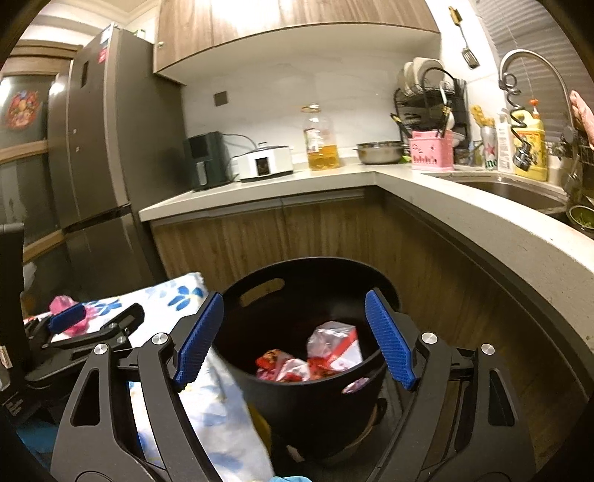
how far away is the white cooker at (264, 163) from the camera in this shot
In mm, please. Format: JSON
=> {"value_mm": 958}
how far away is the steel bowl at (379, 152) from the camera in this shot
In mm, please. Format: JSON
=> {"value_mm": 970}
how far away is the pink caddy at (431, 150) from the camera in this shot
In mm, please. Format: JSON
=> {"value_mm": 577}
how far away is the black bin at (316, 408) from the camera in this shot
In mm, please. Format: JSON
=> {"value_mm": 162}
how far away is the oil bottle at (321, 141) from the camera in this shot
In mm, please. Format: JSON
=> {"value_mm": 1000}
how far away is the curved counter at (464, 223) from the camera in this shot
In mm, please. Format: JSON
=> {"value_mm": 235}
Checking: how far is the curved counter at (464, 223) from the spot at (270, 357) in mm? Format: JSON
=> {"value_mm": 326}
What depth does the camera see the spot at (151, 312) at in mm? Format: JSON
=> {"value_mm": 385}
